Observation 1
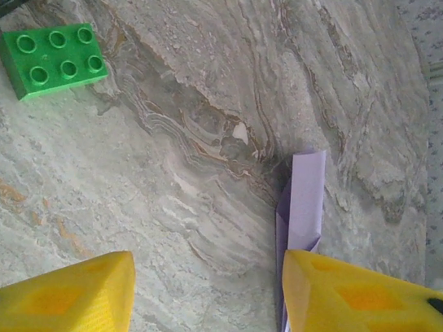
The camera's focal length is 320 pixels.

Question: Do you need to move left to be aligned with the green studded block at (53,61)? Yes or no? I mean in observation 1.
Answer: yes

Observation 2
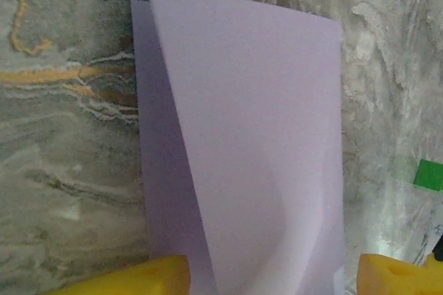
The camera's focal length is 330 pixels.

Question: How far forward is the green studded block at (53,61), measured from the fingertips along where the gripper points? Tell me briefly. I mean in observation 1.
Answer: 10.2 centimetres along the approach axis.

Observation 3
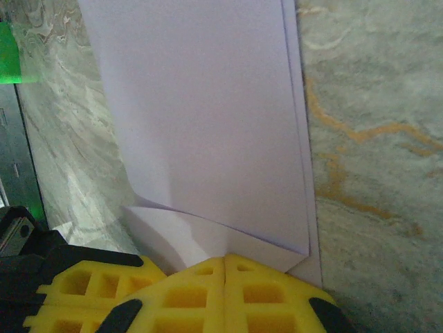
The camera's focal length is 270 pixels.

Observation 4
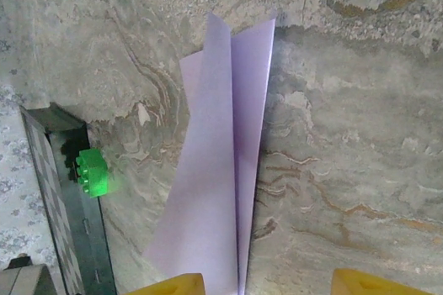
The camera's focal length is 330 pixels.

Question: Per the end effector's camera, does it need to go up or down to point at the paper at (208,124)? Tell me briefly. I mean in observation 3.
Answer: Move up in the image.

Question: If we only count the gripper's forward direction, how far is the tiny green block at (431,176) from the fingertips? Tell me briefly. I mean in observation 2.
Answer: Estimated 25.5 centimetres.

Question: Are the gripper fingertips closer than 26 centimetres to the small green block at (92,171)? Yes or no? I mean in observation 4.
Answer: no

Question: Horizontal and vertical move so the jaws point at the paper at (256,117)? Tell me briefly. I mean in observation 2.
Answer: Move 0.5 centimetres to the left and 3.8 centimetres up to align with the paper at (256,117).

